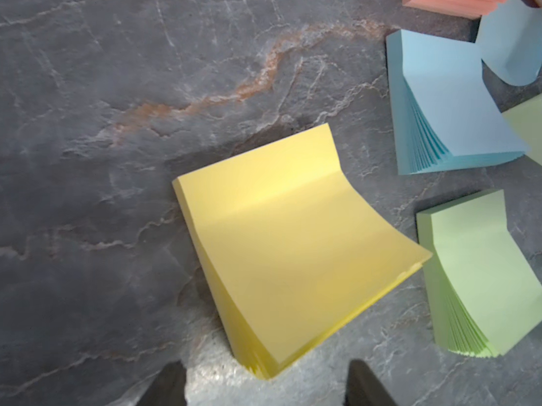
vertical offset, wrist-cam image, gripper line to the thin light blue page at 511,34
Answer in millimetres. -> up by 75
What's the along-axis gap between the gripper tips and the thin light blue page at 511,34 in millimetres? Leave out the unit. -> 216
Lateral shift needed to align the end effector with the thin light blue page at 511,34 in millimetres? -> right by 194
